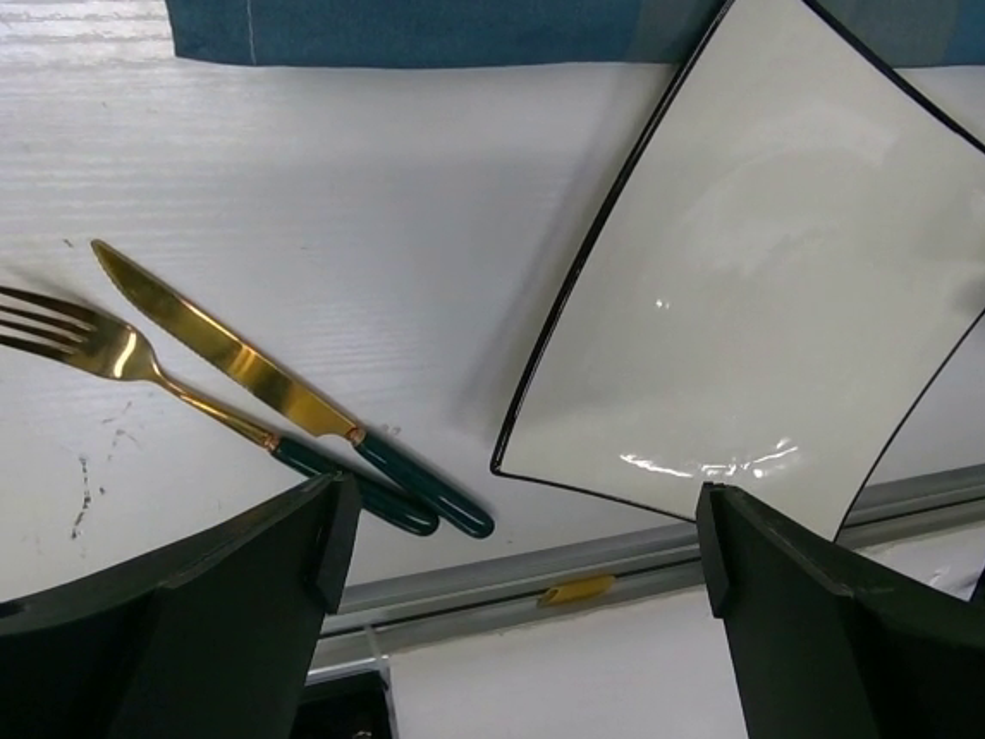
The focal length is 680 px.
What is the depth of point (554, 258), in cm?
27.7
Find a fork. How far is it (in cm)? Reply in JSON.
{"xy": [78, 335], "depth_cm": 23.6}
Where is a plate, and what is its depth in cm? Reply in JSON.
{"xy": [803, 236], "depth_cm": 30.6}
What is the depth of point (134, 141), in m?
0.216
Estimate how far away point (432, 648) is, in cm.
35.4
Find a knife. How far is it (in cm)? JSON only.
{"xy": [165, 308], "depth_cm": 24.2}
